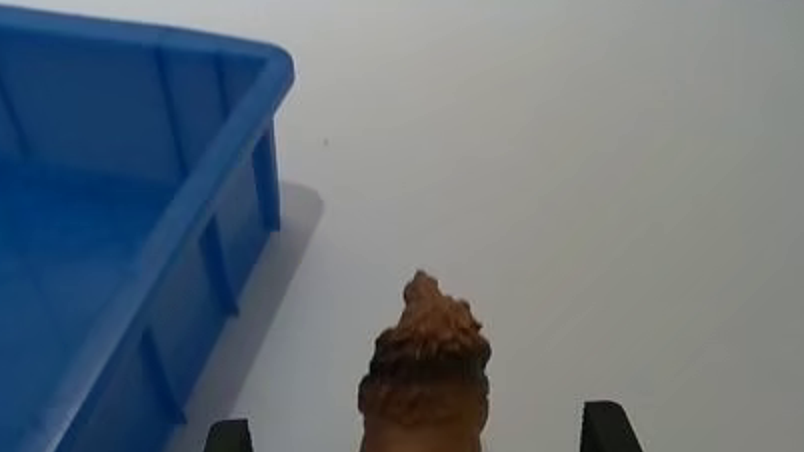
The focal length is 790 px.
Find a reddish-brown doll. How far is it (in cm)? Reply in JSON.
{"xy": [419, 443], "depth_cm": 18.9}
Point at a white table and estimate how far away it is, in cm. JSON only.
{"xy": [759, 153], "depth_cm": 36.7}
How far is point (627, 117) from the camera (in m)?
0.384
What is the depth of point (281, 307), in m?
0.291
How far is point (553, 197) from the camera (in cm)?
34.4
